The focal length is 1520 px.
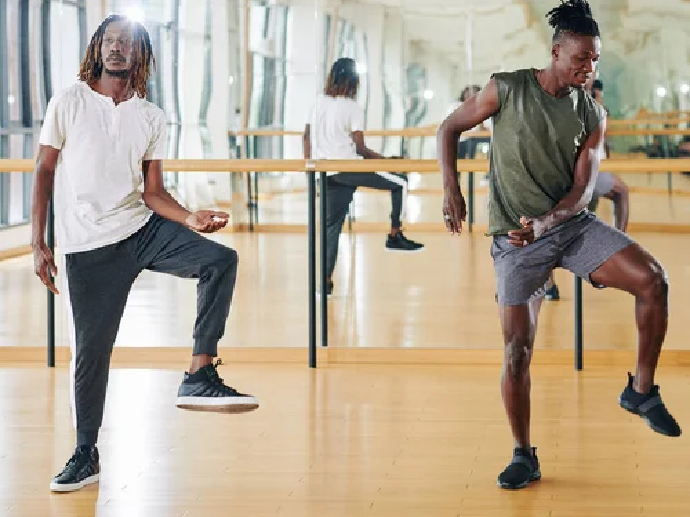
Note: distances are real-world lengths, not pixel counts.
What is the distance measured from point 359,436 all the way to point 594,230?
1.36 m

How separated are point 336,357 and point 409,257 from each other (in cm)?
423

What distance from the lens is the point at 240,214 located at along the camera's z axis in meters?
13.2

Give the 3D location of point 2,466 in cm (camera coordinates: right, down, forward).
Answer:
(-119, 72, 527)

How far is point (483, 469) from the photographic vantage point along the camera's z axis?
5197 millimetres

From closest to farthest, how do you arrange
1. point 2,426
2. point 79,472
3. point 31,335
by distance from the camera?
point 79,472
point 2,426
point 31,335

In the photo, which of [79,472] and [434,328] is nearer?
[79,472]

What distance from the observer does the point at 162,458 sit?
5386 millimetres

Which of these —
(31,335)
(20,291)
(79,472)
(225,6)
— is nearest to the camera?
(79,472)

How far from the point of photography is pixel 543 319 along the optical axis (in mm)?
8523

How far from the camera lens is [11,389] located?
22.2 feet

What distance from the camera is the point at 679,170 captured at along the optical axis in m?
6.97

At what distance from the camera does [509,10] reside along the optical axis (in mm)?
11898

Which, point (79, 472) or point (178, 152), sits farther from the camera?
point (178, 152)

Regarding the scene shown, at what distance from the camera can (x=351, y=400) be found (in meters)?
6.49

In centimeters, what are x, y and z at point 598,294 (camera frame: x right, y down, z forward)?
(161, 23, 964)

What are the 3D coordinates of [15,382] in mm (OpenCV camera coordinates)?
(-1503, 567, 6932)

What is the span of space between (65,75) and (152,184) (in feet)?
22.7

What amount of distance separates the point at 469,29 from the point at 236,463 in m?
7.31

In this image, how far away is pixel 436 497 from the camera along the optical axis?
4.82 meters

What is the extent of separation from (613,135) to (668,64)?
772mm

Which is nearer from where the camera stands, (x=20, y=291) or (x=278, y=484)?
(x=278, y=484)

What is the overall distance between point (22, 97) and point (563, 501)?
846cm
